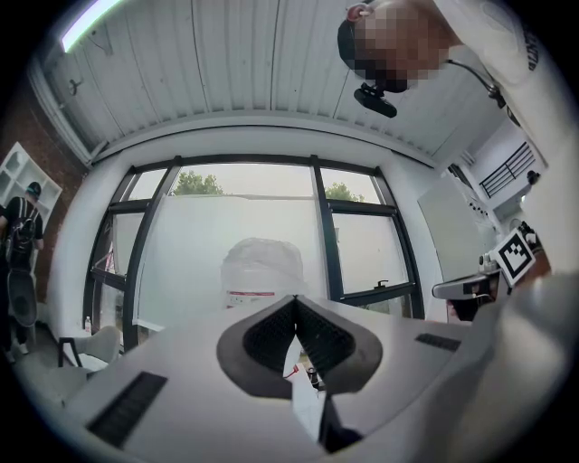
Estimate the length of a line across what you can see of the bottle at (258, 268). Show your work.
Real span ≈ 25.1 cm
Edges: (221, 275), (301, 261)
Apparent span = sqrt((301 - 221)^2 + (275 - 261)^2) = 81 px
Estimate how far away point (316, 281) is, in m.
0.966
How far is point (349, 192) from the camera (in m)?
1.429
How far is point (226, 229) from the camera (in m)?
1.043
